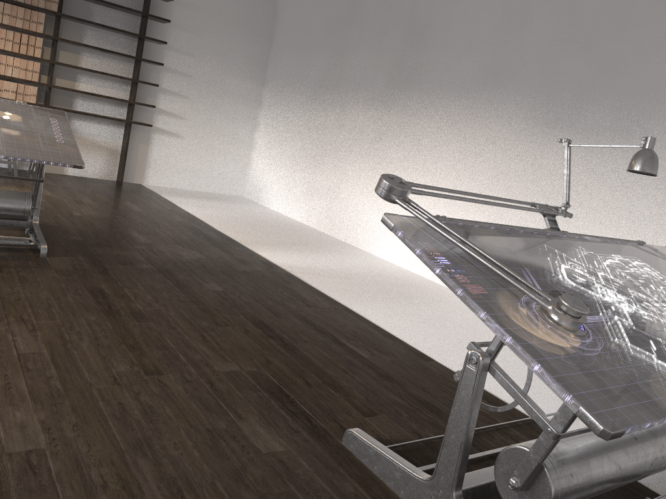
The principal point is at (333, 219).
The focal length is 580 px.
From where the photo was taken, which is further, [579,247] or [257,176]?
[257,176]

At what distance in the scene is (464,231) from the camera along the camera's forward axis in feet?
6.63

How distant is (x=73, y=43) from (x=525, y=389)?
6.73 metres

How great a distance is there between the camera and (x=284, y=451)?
6.72 feet

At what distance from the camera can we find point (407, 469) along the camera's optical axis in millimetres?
1896

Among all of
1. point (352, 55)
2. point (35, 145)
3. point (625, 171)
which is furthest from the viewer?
point (352, 55)

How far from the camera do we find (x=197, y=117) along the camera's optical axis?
806 centimetres

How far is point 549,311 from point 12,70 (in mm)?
6695

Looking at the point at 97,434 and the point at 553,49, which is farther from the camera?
the point at 553,49

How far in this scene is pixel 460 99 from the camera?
5363mm

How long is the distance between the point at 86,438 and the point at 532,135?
3982 mm

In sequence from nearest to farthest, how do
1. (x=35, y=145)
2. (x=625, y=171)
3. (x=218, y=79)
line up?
1. (x=35, y=145)
2. (x=625, y=171)
3. (x=218, y=79)

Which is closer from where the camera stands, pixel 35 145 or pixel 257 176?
pixel 35 145

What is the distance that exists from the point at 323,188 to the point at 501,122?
2628 millimetres

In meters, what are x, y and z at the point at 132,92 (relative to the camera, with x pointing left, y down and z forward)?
(2.57, -1.63, 7.38)

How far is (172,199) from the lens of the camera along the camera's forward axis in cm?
705

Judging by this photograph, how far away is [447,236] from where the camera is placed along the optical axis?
1845 mm

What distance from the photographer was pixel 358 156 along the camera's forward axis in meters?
6.52

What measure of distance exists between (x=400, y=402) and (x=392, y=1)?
486 cm

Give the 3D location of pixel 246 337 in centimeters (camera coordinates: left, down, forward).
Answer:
(46, 63, 305)

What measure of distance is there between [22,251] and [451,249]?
3078 millimetres

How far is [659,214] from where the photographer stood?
12.6 feet

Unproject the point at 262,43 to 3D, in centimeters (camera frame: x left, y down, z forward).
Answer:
(102, -256, 835)
